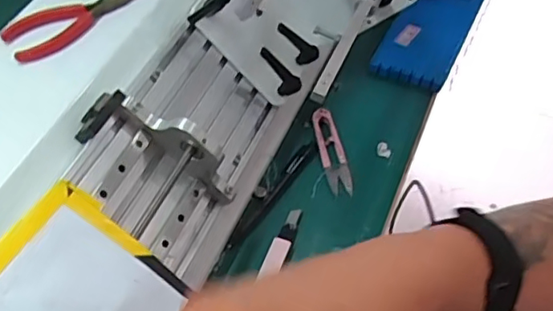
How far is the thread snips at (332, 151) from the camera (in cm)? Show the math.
Edge pixels: (317, 108), (338, 194)
Actual span ≈ 8.3 cm
Apparent span = √((338 − 317)² + (194 − 108)²) = 89 px
Focal length ≈ 580 px
Depth = focal length × actual span ÷ apparent span = 580 × 8.3 ÷ 89 = 54.1 cm
